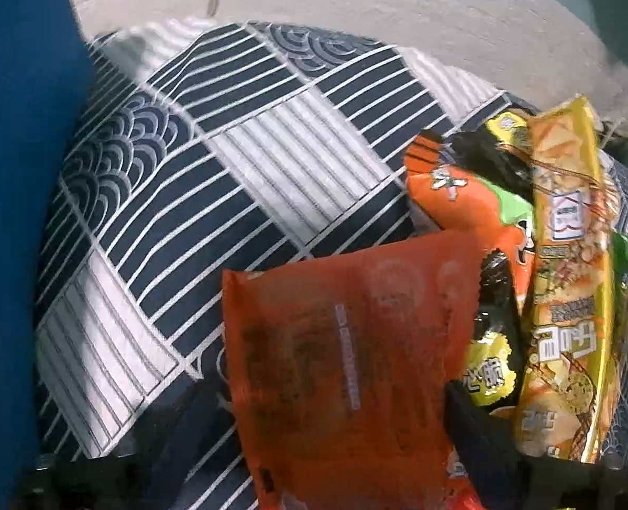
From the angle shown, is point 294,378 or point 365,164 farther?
point 365,164

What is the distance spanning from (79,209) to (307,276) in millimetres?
124

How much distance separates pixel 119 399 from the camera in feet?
0.35

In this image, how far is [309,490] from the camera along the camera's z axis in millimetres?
95

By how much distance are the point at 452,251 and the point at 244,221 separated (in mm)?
87

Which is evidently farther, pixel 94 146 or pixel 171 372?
pixel 94 146

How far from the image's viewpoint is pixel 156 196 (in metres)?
0.13

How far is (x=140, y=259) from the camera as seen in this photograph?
12.6cm

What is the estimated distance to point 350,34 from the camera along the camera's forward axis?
180 mm

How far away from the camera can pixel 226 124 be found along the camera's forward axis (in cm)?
15.0

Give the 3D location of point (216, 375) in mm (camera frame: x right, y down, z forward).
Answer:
(-39, 47, 116)

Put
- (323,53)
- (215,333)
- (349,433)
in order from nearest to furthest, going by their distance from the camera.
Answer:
(349,433) < (215,333) < (323,53)

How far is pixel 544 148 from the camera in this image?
0.13 m

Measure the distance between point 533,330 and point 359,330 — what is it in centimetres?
7.9

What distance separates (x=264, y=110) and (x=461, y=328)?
139 mm

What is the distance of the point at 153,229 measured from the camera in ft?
0.43

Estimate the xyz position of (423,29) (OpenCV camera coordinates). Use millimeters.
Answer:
(70, -155, 168)

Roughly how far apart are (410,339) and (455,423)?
0.105 ft

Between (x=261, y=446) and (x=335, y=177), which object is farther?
(x=335, y=177)

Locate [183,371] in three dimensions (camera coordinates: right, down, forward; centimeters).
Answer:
(-5.3, 4.5, 11.4)

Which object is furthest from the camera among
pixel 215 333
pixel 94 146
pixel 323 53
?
pixel 323 53

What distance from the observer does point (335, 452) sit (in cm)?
9.4
